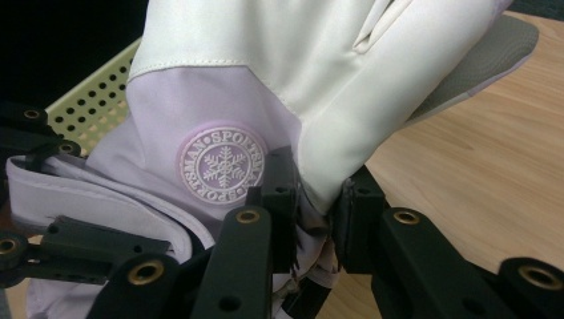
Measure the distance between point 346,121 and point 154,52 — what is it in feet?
0.183

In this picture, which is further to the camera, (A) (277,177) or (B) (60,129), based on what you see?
(B) (60,129)

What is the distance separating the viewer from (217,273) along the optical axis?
52 mm

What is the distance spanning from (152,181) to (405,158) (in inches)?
9.33

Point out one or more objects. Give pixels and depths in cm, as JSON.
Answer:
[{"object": "round snowflake badge", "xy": [222, 165], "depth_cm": 8.7}]

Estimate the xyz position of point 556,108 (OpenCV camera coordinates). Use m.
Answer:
(0.246, -0.045, 0.257)

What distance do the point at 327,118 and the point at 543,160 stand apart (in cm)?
25.6

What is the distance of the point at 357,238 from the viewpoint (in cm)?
7.8

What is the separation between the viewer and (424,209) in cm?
24.0

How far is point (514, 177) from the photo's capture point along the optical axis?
23.6 cm

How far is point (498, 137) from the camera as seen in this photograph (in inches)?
10.09

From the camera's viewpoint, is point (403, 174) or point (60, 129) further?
point (60, 129)

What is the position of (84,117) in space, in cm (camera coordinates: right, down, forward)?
(-23.8, -5.0, 34.7)

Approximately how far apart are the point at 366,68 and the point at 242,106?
35 millimetres

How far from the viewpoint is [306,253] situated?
0.090 metres

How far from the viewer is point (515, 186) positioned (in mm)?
232

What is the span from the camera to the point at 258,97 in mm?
84

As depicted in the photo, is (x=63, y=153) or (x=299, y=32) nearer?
(x=299, y=32)
